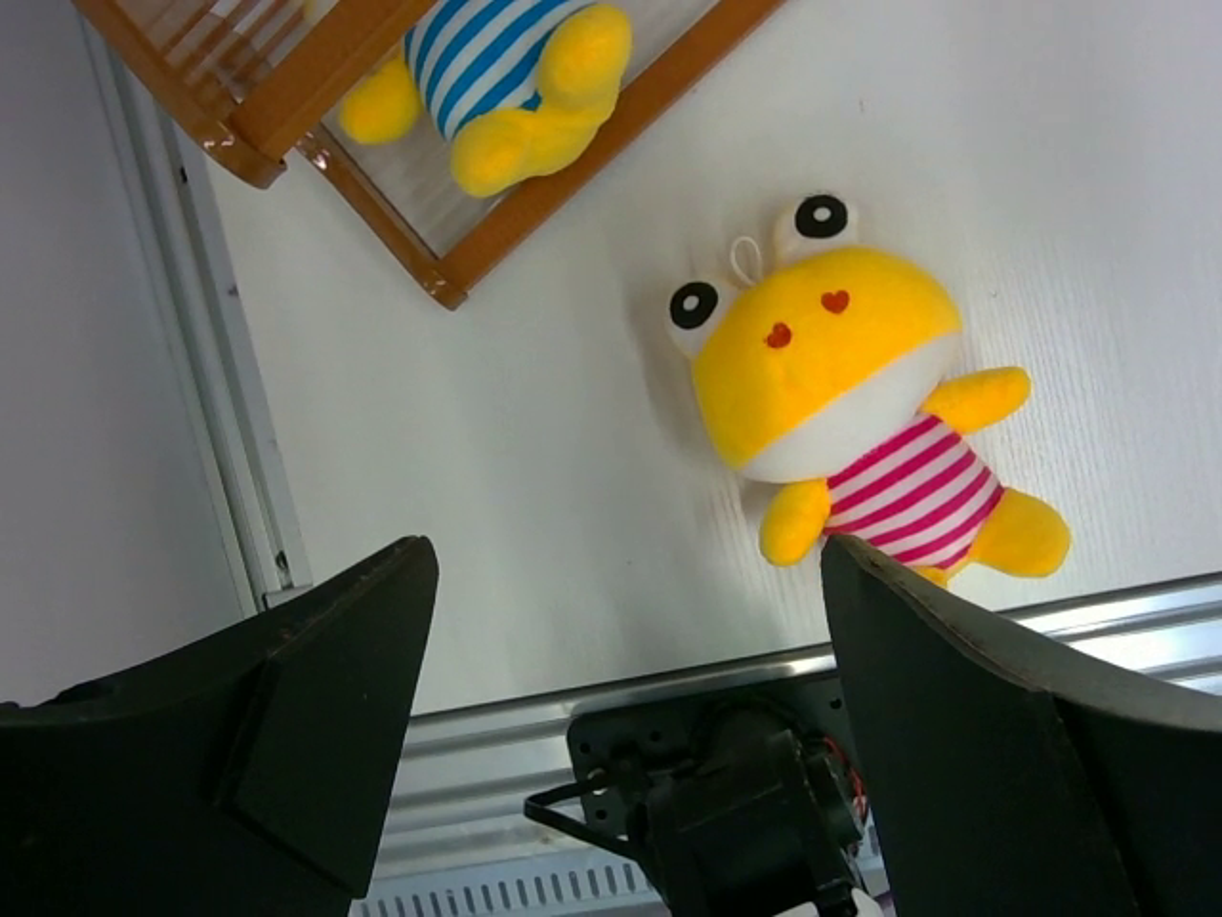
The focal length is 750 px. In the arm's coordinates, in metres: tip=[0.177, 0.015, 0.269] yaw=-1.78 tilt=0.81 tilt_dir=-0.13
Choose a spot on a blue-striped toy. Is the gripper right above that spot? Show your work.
Blue-striped toy: at (516, 77)
Spot straight below the gripper: (672, 462)
Error right in the picture ≈ -0.060 m
Error up in the picture ≈ 0.165 m
Picture right, in the arm's axes = (cos(yaw), sin(yaw)) = (cos(-1.78), sin(-1.78)) = (-0.208, -0.978)
Picture up, in the arm's axes = (-sin(yaw), cos(yaw)) = (0.978, -0.208)
Move = error right × picture right + error up × picture up = -0.060 × (-0.208, -0.978) + 0.165 × (0.978, -0.208) = (0.174, 0.024) m
New position = tip + move = (0.177, 0.015) + (0.174, 0.024) = (0.351, 0.039) m
Distance to move = √(0.174² + 0.024²) = 0.176 m
Lined up (within 0.02 m)? 0.176 ≥ 0.02, so no
